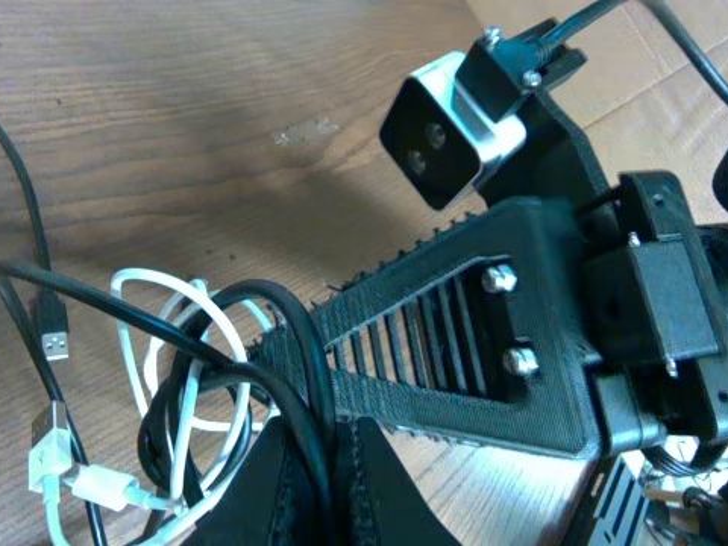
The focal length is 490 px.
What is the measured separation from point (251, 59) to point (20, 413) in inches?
13.26

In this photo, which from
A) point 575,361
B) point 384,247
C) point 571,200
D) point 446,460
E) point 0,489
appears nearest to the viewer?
point 575,361

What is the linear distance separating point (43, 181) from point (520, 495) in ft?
1.430

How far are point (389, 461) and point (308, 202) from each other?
0.348 m

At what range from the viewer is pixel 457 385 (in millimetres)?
129

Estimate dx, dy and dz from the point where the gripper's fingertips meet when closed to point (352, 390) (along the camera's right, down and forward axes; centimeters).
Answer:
(0.5, -0.3, 3.3)

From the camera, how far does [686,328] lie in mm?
110

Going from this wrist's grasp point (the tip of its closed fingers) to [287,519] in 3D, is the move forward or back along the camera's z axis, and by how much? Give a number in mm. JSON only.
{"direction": "back", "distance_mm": 28}

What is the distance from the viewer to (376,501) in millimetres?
64

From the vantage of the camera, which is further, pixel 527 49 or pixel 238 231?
pixel 238 231

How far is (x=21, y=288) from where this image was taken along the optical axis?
0.246m

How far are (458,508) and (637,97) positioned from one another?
24.79 inches

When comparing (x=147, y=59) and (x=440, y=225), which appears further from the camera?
(x=440, y=225)

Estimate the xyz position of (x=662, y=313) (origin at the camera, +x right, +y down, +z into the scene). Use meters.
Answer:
(0.064, 0.009, 0.111)

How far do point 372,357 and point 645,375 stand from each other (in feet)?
0.214

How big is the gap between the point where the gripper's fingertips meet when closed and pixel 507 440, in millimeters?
50

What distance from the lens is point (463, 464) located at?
40.3cm

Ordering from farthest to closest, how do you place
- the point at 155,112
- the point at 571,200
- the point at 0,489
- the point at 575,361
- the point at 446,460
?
the point at 446,460 > the point at 155,112 > the point at 0,489 > the point at 571,200 > the point at 575,361

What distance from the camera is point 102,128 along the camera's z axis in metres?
0.313

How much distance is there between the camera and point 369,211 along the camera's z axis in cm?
45.3

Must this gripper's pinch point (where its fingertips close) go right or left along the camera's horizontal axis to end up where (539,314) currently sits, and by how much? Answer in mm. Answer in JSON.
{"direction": "right", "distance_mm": 49}

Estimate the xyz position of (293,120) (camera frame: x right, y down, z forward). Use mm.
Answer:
(-64, -136, 436)

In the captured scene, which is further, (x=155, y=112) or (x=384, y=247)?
(x=384, y=247)

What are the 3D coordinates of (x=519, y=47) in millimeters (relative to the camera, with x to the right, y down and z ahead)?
(48, -71, 158)

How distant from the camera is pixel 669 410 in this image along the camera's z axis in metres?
0.117

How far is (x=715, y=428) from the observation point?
0.109 meters

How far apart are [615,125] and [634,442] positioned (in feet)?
2.459
